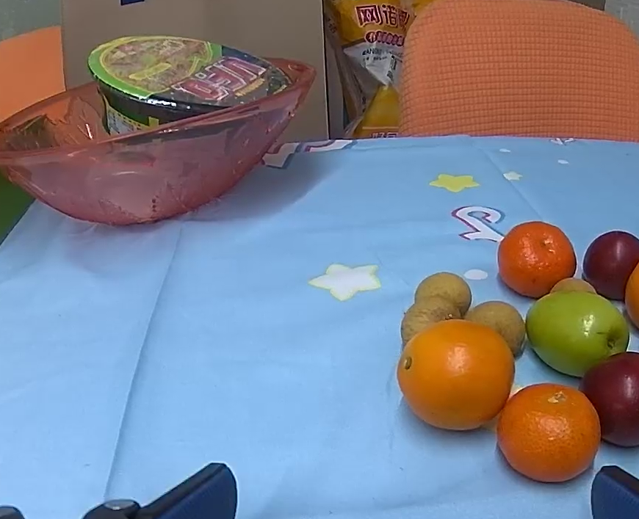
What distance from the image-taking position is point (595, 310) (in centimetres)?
20.9

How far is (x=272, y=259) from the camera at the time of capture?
0.328 meters

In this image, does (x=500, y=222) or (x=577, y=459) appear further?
(x=500, y=222)

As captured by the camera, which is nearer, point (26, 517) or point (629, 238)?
point (26, 517)

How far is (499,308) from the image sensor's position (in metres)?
0.231

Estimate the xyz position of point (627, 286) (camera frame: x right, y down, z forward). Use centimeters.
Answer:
(15.1, 1.0, 24.1)

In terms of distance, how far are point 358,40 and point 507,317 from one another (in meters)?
0.809

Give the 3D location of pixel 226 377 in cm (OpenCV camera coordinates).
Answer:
(-4.2, 5.1, 23.8)

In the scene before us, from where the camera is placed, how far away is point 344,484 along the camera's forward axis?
183 millimetres

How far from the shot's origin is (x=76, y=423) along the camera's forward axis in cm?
22.0

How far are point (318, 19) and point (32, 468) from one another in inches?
30.56

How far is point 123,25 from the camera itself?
2.531ft

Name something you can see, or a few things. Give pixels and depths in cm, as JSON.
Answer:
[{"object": "light blue tablecloth", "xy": [225, 324], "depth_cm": 27.4}]

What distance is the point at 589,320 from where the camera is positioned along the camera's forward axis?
207 millimetres

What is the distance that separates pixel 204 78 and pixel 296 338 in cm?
22.5

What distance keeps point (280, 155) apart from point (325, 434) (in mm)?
327

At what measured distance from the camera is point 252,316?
279 mm

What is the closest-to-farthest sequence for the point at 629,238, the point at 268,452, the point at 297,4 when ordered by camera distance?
the point at 268,452
the point at 629,238
the point at 297,4
